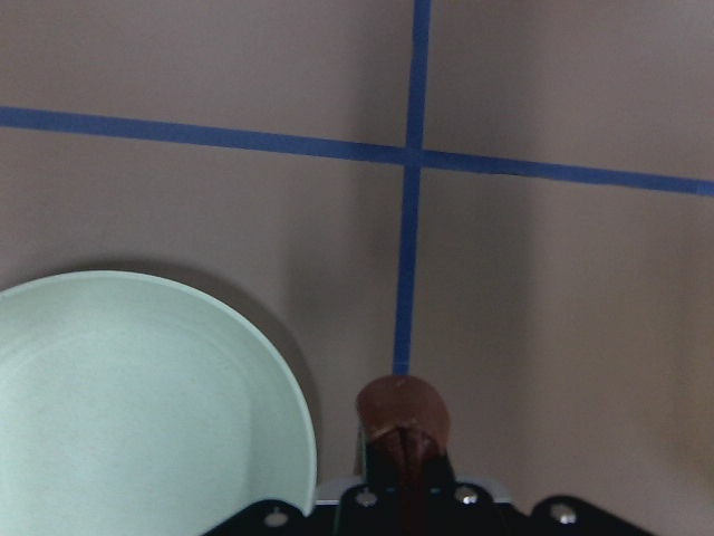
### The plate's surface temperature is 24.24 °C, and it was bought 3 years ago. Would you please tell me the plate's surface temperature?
The plate's surface temperature is 24.24 °C.

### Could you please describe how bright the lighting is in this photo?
The lighting is rather dim, with soft shadows on the surface.

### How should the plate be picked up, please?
Grip it gently by the rim and keep it level as you lift it.

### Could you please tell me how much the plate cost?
I can't tell from the photo.

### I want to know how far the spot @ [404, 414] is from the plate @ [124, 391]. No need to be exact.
179 mm or so.

